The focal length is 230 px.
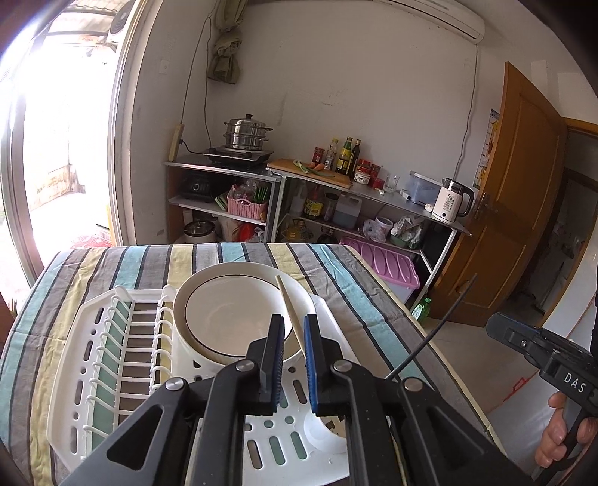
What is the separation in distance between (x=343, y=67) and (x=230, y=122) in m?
0.85

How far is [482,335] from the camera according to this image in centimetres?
140.5

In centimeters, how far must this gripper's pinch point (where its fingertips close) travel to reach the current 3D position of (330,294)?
29.0

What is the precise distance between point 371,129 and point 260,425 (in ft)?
5.29

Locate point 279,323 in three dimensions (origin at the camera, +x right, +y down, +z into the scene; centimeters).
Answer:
(-0.8, 3.1, 11.1)

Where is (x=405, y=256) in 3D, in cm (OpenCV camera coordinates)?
(76.8, -3.7, 148.6)

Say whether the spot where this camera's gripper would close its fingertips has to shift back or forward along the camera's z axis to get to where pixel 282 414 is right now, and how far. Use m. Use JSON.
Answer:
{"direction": "forward", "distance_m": 0.078}

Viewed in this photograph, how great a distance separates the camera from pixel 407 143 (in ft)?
4.18

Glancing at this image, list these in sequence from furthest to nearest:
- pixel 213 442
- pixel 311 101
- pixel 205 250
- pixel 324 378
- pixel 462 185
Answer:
pixel 311 101
pixel 462 185
pixel 205 250
pixel 324 378
pixel 213 442

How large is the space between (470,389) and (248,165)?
6.346 ft

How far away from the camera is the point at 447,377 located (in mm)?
280

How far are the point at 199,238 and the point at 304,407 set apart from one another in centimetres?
140.7

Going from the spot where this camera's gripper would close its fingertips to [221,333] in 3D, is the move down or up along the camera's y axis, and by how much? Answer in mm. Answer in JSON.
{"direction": "down", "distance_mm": 39}

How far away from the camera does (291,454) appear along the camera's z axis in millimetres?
169

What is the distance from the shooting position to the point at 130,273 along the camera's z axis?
33.3 centimetres

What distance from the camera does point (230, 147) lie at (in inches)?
47.44

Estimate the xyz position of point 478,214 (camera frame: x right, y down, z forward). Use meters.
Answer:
(1.117, -0.293, 1.053)

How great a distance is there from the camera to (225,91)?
4.169 ft

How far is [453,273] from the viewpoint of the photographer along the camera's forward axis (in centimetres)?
128.5

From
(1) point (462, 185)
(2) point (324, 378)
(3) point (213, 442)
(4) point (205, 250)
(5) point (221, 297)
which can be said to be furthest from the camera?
(1) point (462, 185)

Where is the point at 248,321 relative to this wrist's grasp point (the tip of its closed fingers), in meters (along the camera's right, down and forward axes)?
(-0.054, 0.034, 0.124)

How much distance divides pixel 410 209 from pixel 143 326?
48.79 inches

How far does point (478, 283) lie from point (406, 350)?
1.51 metres

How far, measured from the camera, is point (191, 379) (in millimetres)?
218

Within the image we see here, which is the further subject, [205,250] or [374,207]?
[374,207]

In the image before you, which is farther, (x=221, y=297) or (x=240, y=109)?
(x=240, y=109)
